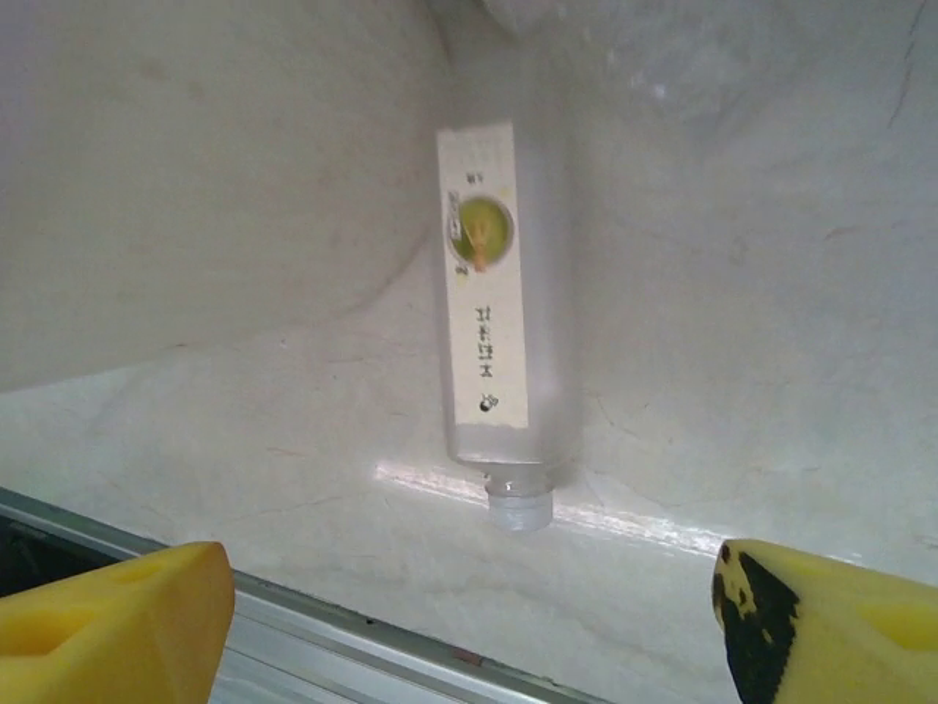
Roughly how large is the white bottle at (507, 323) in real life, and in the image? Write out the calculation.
Actual size ≈ 23.3 cm
Edges: (493, 48), (518, 530)
Apparent size = √((518 − 493)² + (530 − 48)²) = 483 px
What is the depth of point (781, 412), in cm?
25.0
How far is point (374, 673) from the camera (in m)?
0.351
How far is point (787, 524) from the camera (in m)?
0.255
